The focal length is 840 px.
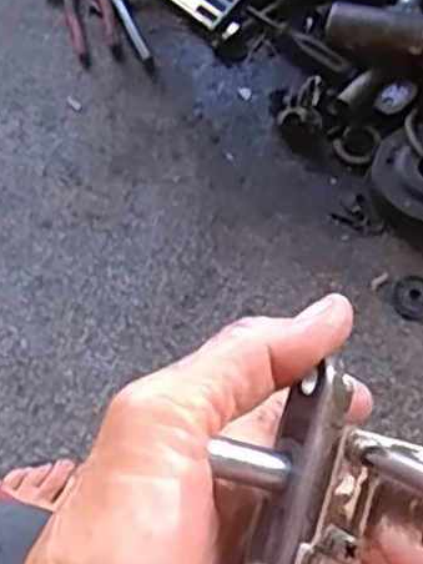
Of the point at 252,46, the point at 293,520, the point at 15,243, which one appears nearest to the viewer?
the point at 293,520

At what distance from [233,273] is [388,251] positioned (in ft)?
0.469

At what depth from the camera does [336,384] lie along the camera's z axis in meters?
0.205

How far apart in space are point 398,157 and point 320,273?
0.135m

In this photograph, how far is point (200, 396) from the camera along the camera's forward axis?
194mm

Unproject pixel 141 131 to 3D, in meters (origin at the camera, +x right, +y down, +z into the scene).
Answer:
(-0.069, -0.148, 0.824)

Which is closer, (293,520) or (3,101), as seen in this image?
(293,520)

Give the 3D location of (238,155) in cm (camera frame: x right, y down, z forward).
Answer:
(2.6, -12.4, 82.1)

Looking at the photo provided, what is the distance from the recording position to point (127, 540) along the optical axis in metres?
0.175

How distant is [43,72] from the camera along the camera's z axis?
85.4 cm

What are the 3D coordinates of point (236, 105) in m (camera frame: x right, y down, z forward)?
(0.025, -0.177, 0.845)

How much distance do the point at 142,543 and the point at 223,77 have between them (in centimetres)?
73.2

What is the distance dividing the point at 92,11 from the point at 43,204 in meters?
0.233

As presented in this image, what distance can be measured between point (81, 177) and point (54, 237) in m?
0.067

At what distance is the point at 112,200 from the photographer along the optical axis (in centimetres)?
80.1

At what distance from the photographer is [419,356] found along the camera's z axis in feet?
2.436

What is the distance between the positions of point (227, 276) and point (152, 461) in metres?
0.586

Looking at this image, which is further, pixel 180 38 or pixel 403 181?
pixel 180 38

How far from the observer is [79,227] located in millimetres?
790

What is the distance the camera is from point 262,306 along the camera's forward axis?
0.750 meters

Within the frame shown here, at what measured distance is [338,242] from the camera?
783mm

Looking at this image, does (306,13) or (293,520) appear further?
(306,13)

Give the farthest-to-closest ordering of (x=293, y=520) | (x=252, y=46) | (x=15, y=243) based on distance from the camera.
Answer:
(x=252, y=46) → (x=15, y=243) → (x=293, y=520)
